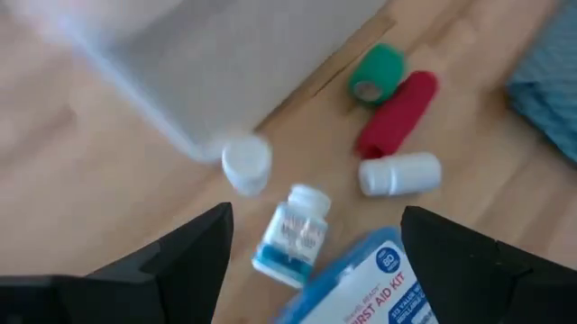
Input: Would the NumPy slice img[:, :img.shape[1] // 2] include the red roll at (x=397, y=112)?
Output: no
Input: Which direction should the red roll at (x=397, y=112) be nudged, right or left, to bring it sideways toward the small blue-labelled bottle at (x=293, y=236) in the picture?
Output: left
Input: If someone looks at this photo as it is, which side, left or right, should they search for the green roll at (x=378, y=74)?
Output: right
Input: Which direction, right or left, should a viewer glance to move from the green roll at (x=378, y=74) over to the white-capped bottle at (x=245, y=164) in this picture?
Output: left
